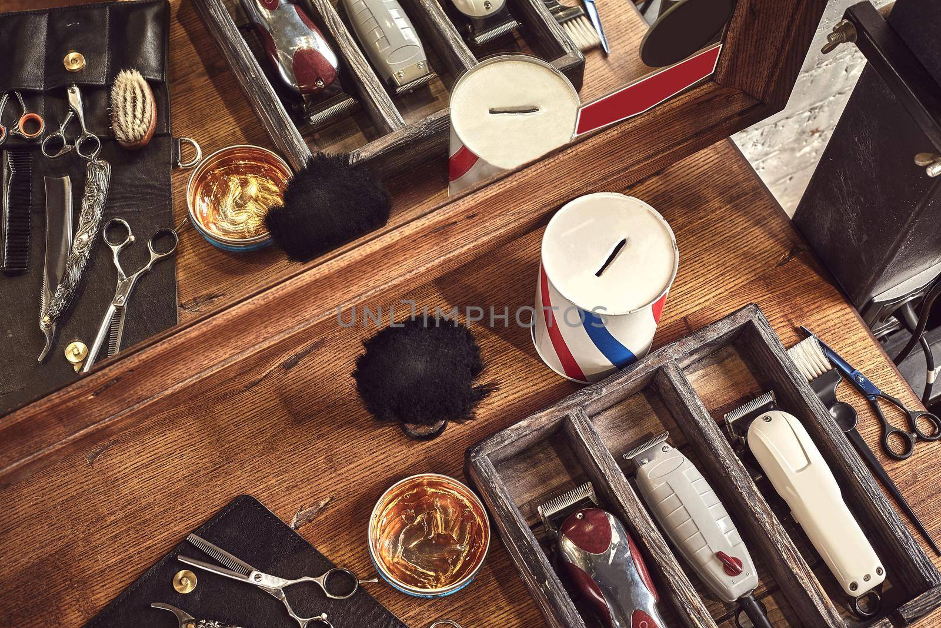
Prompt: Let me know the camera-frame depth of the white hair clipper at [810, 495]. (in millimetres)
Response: ~826 mm

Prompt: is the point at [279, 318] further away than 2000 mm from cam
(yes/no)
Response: no

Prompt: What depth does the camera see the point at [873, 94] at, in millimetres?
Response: ~847 mm

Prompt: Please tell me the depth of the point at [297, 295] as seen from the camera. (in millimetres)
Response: ~840 mm

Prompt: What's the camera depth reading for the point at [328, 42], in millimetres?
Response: ~893 mm

